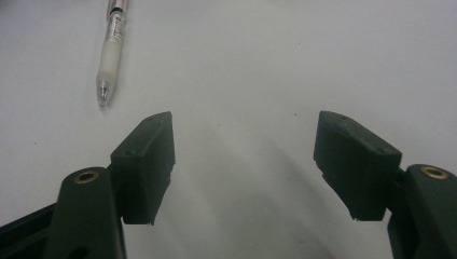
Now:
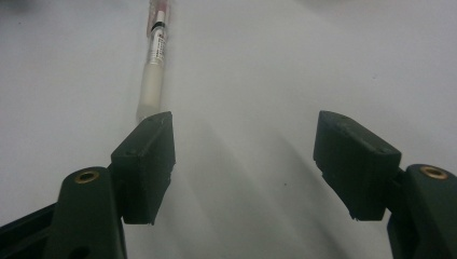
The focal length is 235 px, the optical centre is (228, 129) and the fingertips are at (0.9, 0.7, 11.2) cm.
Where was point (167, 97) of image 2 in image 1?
[125, 79]
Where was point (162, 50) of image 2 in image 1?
[119, 30]
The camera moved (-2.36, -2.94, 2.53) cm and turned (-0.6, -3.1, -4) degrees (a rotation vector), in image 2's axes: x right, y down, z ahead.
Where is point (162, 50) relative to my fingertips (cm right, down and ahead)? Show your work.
Same point in image 1: (119, 30)
Lens distortion: small
Without the rotation = (119, 30) rotated by (0.6, 3.1, 4) degrees = (141, 23)
Disparity in y = 23 - 50 = -27 px
Pixels from centre = 23 - 129 = -106 px
Depth = (focal length * move down - pixels from centre * move ahead) / disparity = (235 * (-2.94) - (-106) * 2.53) / (-27) = (-690.9 - (-268.18)) / (-27) = -422.72 / (-27) = 15.7 cm
Right of the camera = (x - centre x) * depth / focal length = (162 - 228) * 15.7 / 235 = -4.4 cm
Down from the camera = (y - centre y) * depth / focal length = (50 - 129) * 15.7 / 235 = -5.3 cm
From the fingertips = (right, down, depth) - fingertips = (-4.4, -5.3, 15.7) - (0.9, 0.7, 11.2) = (-5.3, -6.0, 4.5) cm
If I closed now, would that point be between the fingertips? no
